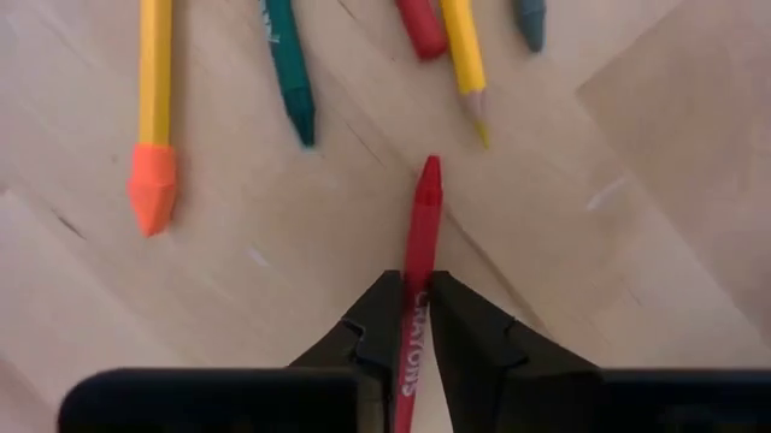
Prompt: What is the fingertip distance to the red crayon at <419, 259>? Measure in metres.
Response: 0.008 m

